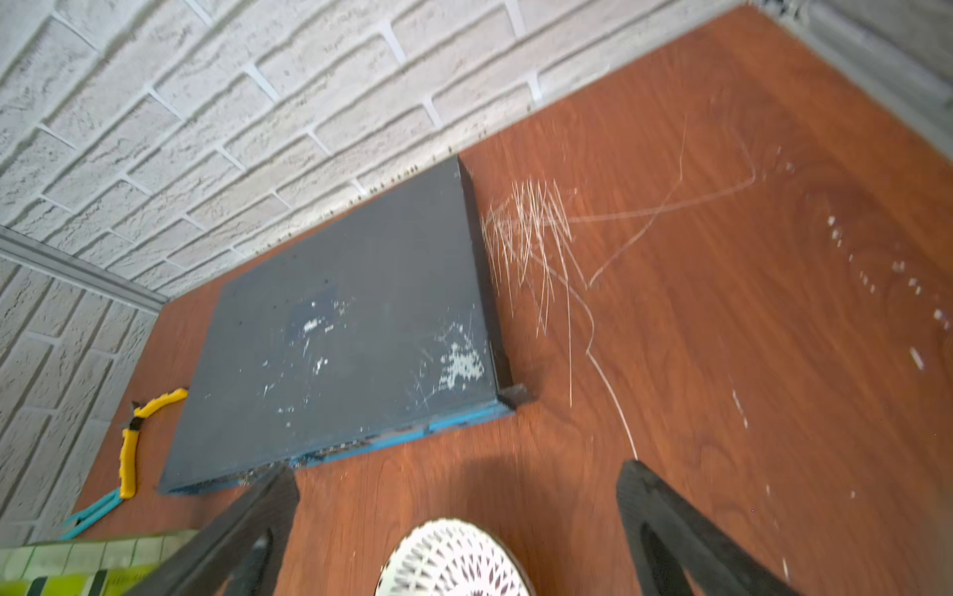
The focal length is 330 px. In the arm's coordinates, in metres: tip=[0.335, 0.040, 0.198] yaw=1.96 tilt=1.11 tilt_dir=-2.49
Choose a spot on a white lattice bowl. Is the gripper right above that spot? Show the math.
White lattice bowl: pixel (448, 559)
Spot straight below the gripper: (593, 513)
Gap right in the image ≈ -0.100 m
Gap up in the image ≈ -0.026 m
Image right, in the arm's axes = (cos(yaw), sin(yaw)) = (cos(1.96), sin(1.96)) = (-0.379, 0.925)
Image up, in the arm's axes = (-sin(yaw), cos(yaw)) = (-0.925, -0.379)
Move = gap right × image right + gap up × image up = -0.100 × (-0.379, 0.925) + (-0.026) × (-0.925, -0.379) = (0.062, -0.083) m
New position = tip + move = (0.335, 0.040) + (0.062, -0.083) = (0.397, -0.043) m
Distance to move = √(0.062² + (-0.083)²) = 0.104 m
Lined up (within 0.02 m)? 0.104 ≥ 0.02, so no
